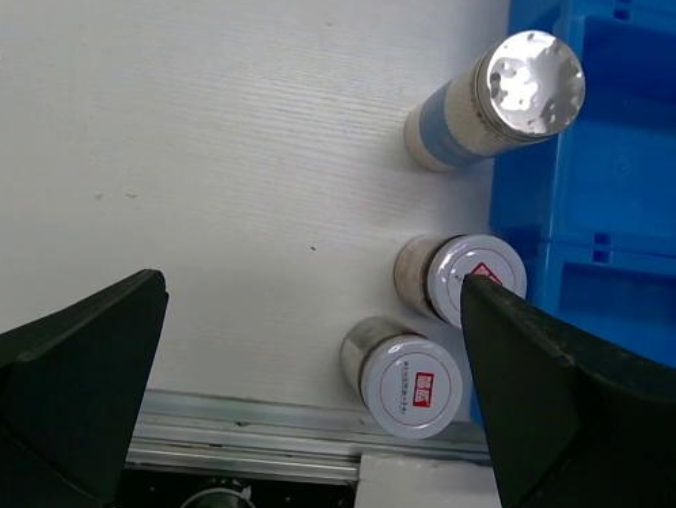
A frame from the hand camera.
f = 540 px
To fit around the silver-lidded cylinder @ (521, 94), the fingers should spread 5.0 cm.
Of the two, the white-lidded jar @ (407, 379) and the silver-lidded cylinder @ (521, 94), the farther is the white-lidded jar.
The distance between the camera and the blue label comes out to 35.6 cm.
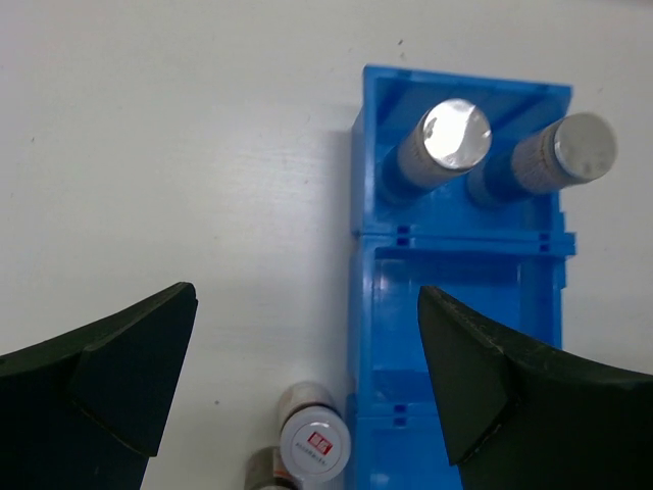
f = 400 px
The distance between the camera and the silver-lidded cylinder @ (450, 140) comes out to 31.4 cm.
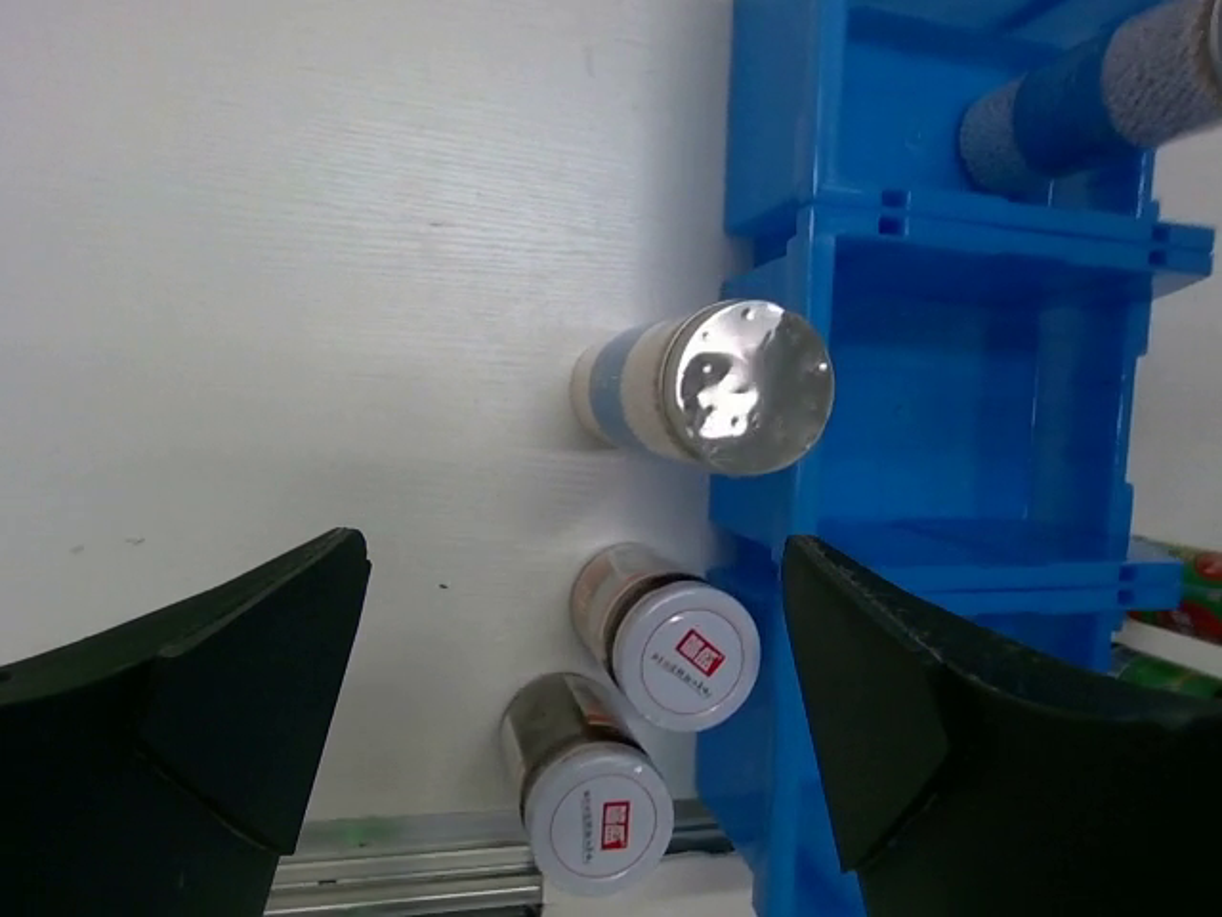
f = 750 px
The distance between the camera and the white-lidded jar @ (676, 640) comes out to 30.2 cm.
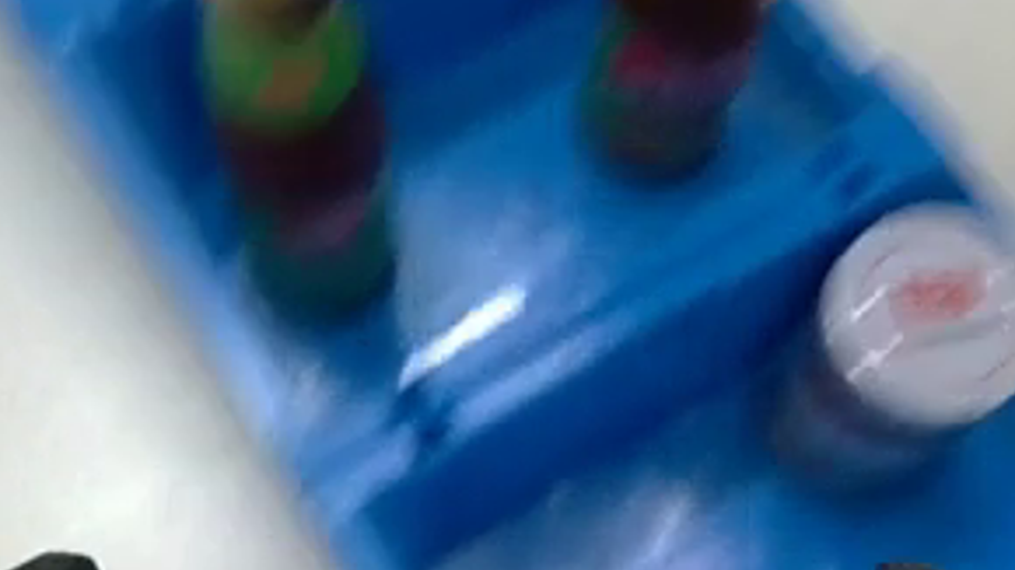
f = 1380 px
The distance between the camera and the white-lidded jar @ (929, 333) comes out to 37.6 cm.
